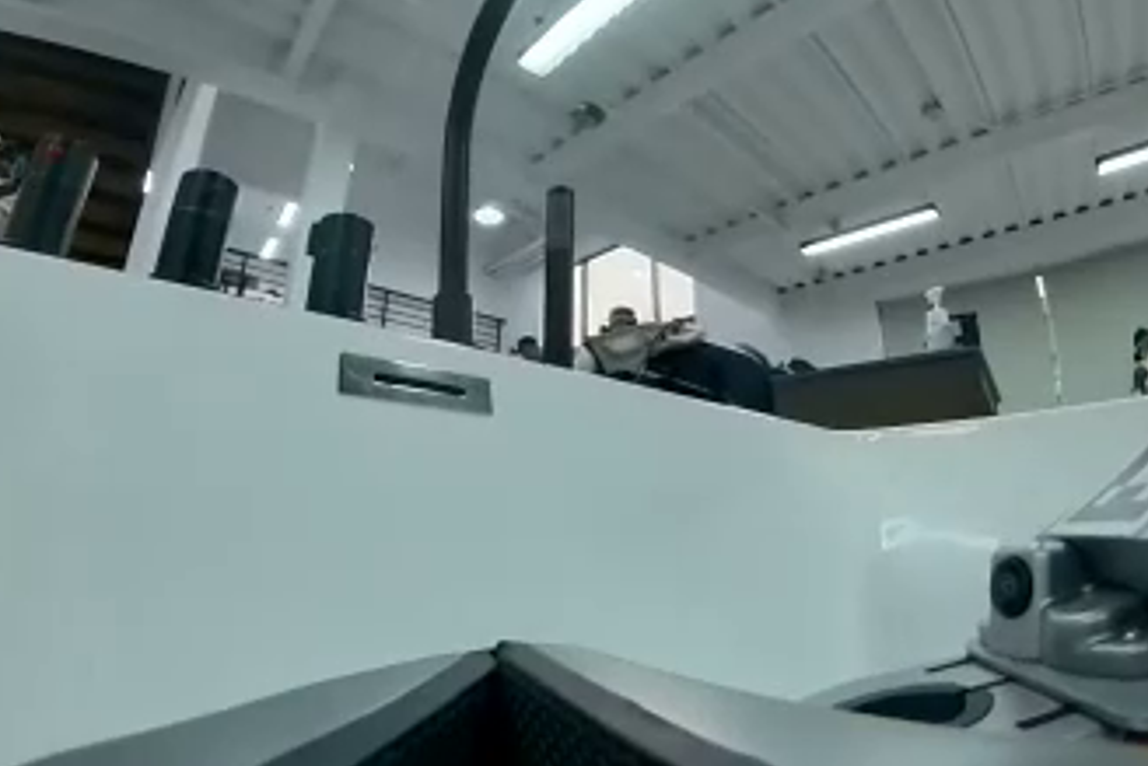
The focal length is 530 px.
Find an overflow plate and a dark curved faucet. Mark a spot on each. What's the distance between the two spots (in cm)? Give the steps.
Overflow plate: at (414, 386), depth: about 35.2 cm
Dark curved faucet: at (460, 155), depth: about 44.1 cm
Offset across the image: about 20.2 cm
Depth offset = 44.1 - 35.2 = 8.9 cm
Straight-line distance = sqrt(offset across the image^2 + depth offset^2) = sqrt(20.2^2 + 8.9^2) = 22.1 cm
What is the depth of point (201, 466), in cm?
27.1
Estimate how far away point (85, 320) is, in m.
0.247
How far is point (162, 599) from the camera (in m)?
0.247
